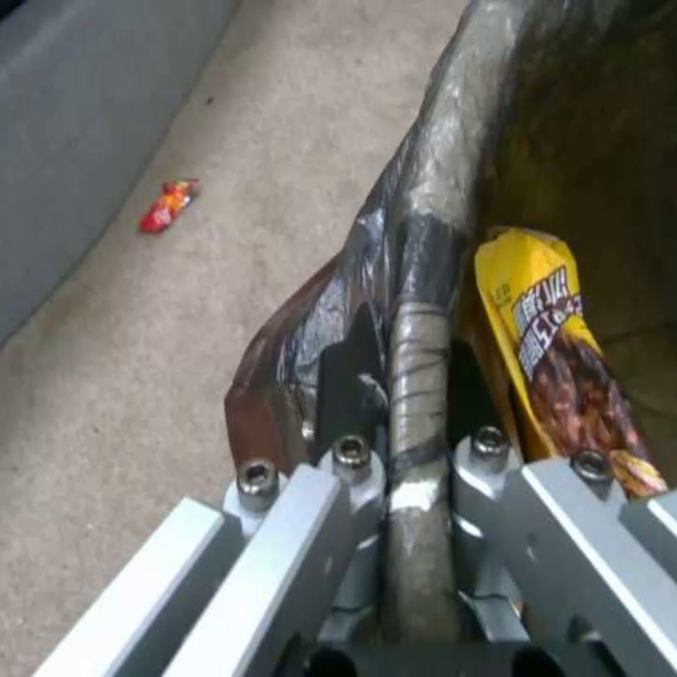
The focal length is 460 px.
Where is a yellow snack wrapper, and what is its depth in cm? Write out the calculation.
Pixel: (575, 410)
Opposite edges: (514, 388), (600, 352)
Span in the image = sqrt((600 - 514)**2 + (388 - 352)**2) = 93 px
Actual span ~ 4.3 cm
Depth = focal length * actual span / span in the image = 460 * 4.3 / 93 = 21.3 cm
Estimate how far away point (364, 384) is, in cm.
11.1
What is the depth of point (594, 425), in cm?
19.7
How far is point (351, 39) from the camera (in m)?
0.750
